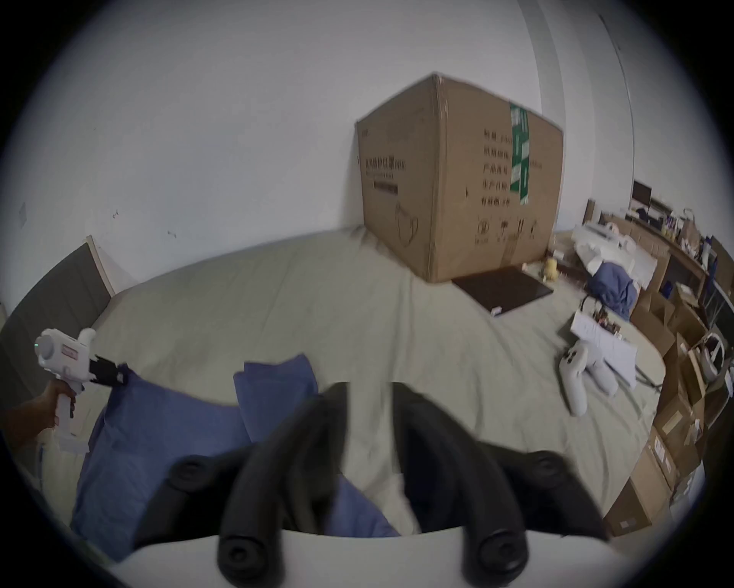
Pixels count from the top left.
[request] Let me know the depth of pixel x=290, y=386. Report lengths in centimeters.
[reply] 28.5
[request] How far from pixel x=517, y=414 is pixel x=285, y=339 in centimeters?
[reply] 40.4
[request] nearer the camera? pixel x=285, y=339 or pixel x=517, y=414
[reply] pixel x=517, y=414
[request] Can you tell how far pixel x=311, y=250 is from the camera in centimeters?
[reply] 75.7
